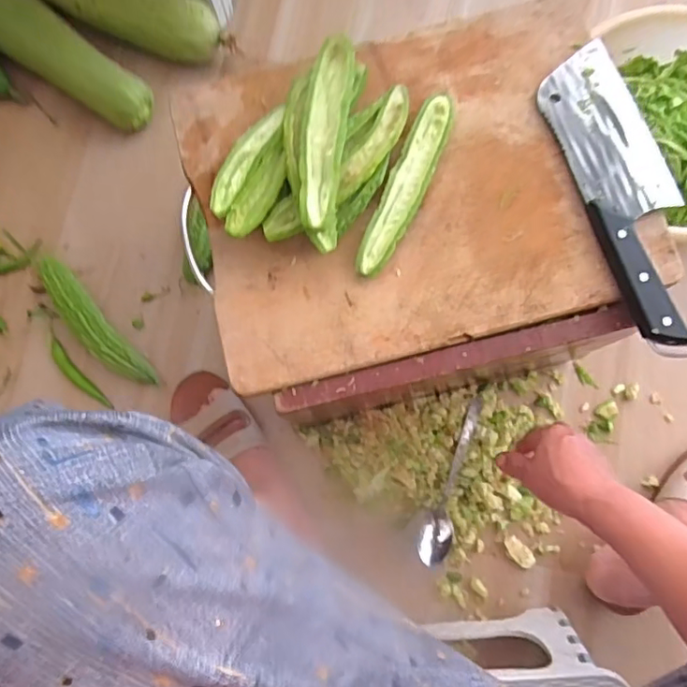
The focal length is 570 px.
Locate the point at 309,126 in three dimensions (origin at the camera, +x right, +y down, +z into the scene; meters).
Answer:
(-0.028, -0.175, 0.458)

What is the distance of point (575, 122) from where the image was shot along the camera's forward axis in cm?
50.0

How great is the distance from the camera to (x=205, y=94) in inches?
20.65

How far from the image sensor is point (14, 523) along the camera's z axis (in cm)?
25.1

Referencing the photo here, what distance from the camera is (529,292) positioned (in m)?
0.480

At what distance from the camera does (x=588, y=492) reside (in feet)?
1.429

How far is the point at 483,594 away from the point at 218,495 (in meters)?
0.445

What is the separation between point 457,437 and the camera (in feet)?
2.208

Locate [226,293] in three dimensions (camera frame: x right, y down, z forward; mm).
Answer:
(-101, -43, 489)

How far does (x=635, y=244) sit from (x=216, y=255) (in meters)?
0.353

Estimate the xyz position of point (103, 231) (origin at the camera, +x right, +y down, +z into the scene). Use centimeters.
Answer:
(-32.1, -15.0, 75.9)

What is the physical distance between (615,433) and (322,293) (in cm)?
42.7

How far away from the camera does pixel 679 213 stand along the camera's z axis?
0.657 metres

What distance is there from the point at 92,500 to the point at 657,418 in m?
0.648

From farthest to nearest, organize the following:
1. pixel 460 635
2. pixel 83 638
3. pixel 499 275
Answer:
pixel 460 635, pixel 499 275, pixel 83 638

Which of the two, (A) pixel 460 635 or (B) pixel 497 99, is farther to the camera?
(A) pixel 460 635

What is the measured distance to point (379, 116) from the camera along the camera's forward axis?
488mm

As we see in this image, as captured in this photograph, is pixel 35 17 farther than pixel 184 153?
Yes

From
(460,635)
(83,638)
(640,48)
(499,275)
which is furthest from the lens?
(640,48)

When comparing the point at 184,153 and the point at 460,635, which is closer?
the point at 184,153

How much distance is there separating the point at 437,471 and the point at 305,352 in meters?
0.276

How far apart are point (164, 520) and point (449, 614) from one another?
466 millimetres

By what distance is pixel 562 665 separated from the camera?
51.1 cm
